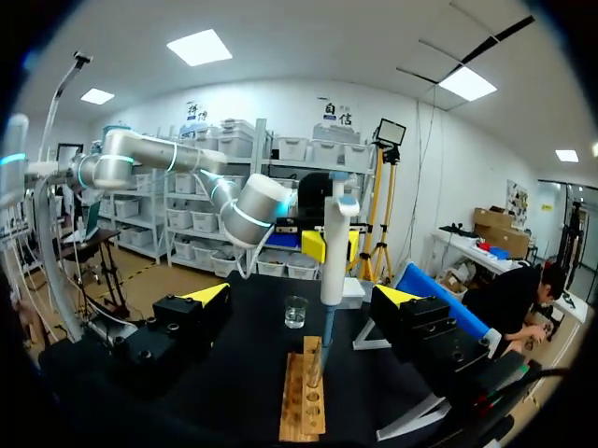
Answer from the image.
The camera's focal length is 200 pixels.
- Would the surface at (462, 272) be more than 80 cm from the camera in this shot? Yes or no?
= Yes.
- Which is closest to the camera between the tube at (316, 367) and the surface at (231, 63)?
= tube at (316, 367)
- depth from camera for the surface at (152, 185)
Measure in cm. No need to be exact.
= 193
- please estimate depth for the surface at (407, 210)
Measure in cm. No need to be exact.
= 239
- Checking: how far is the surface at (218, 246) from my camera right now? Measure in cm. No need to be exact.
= 223
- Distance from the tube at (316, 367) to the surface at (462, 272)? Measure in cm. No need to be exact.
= 290
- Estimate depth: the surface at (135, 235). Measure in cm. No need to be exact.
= 213
